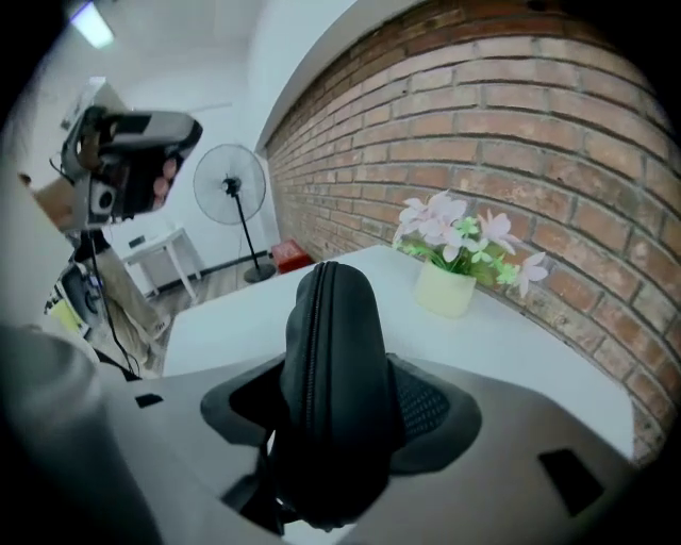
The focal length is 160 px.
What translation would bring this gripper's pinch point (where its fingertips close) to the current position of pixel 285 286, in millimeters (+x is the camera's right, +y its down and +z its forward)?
(-107, -30, 230)

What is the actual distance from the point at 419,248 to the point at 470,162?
8.69 inches

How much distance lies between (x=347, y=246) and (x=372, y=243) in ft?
0.586

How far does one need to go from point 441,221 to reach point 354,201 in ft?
1.492

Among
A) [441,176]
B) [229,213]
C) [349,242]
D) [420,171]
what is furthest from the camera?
[229,213]

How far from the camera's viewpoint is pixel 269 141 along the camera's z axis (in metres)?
1.351

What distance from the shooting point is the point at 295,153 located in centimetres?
90.1

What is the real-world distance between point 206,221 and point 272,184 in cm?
95.7

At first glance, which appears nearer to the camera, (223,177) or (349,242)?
(349,242)

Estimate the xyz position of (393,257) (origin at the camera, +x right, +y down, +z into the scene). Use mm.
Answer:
(152, -53, 435)

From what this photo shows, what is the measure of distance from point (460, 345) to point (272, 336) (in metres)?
0.281

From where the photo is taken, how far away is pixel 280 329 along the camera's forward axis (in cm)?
23.9

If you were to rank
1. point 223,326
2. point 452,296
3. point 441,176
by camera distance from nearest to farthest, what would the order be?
point 452,296 → point 223,326 → point 441,176

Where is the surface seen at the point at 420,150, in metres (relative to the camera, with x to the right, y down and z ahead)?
(0.195, -0.298, 0.299)

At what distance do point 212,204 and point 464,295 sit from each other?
6.628 feet

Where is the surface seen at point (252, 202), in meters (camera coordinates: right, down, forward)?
(-0.978, -0.835, 1.608)

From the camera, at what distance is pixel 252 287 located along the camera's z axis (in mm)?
339

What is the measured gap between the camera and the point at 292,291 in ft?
1.061

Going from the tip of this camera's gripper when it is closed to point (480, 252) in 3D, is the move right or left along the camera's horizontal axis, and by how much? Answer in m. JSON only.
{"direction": "right", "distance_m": 0.179}

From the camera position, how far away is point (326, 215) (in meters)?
0.802

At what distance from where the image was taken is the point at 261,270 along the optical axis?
1.845 meters

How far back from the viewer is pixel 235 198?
1397mm

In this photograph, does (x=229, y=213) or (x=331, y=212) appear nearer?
(x=331, y=212)

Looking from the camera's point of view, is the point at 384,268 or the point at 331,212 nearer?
the point at 384,268

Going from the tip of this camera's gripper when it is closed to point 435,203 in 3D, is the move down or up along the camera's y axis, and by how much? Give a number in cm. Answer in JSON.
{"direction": "up", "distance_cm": 15.5}

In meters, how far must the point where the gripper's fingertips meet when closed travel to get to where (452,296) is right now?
0.218

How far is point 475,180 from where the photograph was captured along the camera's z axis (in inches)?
9.06
